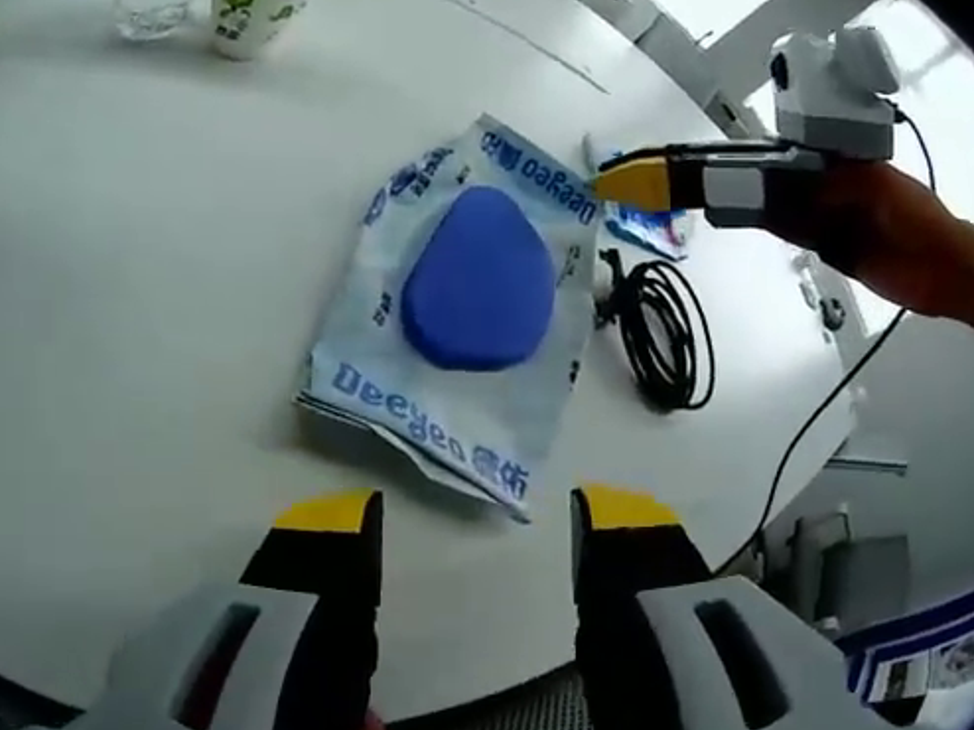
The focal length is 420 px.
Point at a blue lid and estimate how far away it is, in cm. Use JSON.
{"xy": [476, 304], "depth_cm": 18.4}
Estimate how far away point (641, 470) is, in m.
0.217
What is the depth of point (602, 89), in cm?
49.4
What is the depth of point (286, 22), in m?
0.170
